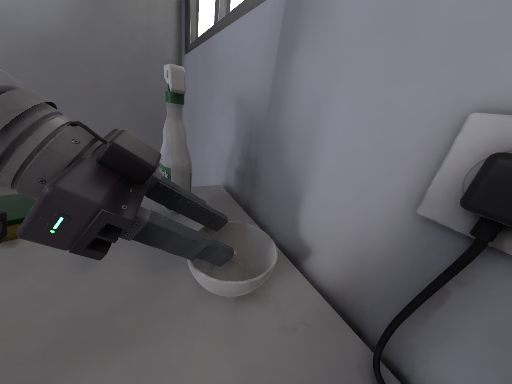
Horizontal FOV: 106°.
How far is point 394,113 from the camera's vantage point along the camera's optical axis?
7.30 inches

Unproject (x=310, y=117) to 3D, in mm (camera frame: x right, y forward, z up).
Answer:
(78, 275, 107)

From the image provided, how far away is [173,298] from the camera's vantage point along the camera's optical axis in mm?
230

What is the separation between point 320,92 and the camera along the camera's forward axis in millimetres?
257

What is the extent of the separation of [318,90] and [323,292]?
0.284 metres

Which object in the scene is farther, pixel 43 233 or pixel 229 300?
pixel 229 300

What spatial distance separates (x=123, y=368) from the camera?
16.6 cm

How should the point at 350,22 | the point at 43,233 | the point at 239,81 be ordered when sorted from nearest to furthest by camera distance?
the point at 43,233, the point at 350,22, the point at 239,81

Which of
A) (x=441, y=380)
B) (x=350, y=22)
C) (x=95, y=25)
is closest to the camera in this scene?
(x=441, y=380)

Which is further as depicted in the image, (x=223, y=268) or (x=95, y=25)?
(x=95, y=25)

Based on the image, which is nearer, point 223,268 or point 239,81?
point 223,268

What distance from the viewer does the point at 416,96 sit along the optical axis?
170mm

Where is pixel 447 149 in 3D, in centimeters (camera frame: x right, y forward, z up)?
(15.5, 15.5, 3.4)

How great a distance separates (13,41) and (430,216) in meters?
1.280

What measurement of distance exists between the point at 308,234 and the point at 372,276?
9.9cm

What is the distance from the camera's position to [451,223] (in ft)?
0.491

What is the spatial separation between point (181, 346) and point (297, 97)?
34.2 cm

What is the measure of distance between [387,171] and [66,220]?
0.861 feet

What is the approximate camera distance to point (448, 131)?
15.4 centimetres

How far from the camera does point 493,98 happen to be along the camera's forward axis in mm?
134

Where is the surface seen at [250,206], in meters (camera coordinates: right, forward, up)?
(-0.013, 0.450, -0.034)

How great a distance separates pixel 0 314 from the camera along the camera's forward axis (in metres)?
0.188

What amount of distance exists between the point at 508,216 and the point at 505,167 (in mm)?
28
